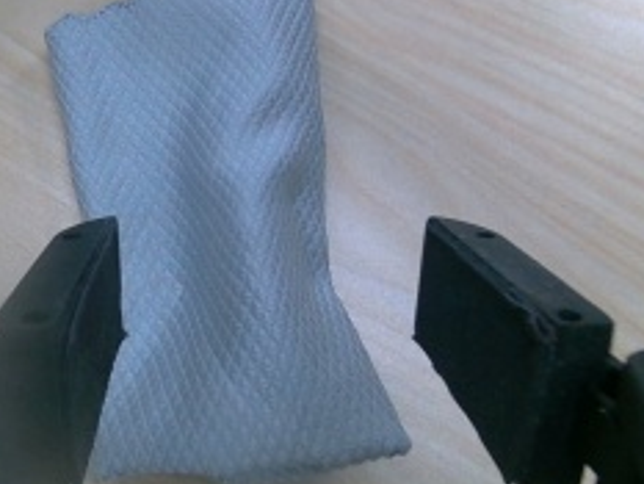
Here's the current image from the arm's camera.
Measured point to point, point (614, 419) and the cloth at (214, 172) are 95 millimetres apart.
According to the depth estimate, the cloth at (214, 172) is 140 millimetres from the camera.
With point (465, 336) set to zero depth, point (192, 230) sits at 52 millimetres.
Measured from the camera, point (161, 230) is 148 millimetres away.
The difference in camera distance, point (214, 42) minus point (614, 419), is 79 millimetres.
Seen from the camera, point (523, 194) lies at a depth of 176 millimetres.
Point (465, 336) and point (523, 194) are 95 millimetres apart.
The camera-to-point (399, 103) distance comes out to 178 millimetres.
